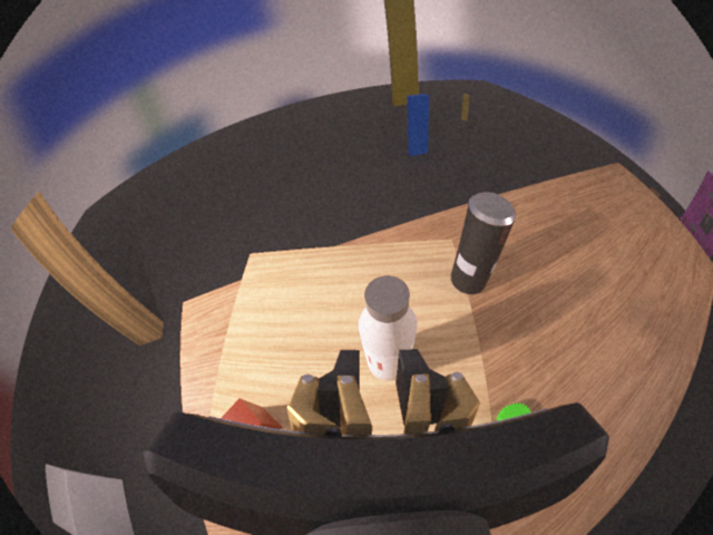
<question>Camera-to-bottle at (389, 329) range? (Unit: m)</question>
<answer>0.17</answer>
<question>Camera-to-can at (481, 241) range? (Unit: m)</question>
<answer>0.24</answer>
<question>Camera-to-spot at pixel (507, 159) range? (Unit: m)</question>
<answer>1.83</answer>
<question>Camera-to-spot at pixel (138, 371) range? (Unit: m)</question>
<answer>1.01</answer>
<question>Camera-to-spot at pixel (368, 148) range? (Unit: m)</question>
<answer>2.10</answer>
<question>Camera-to-spot at pixel (272, 241) range? (Unit: m)</question>
<answer>1.49</answer>
<question>Range to the spot at pixel (150, 295)? (Unit: m)</question>
<answer>1.35</answer>
<question>how far away is the spot at pixel (369, 263) from the camera in this shot
(Unit: m)</question>
<answer>0.38</answer>
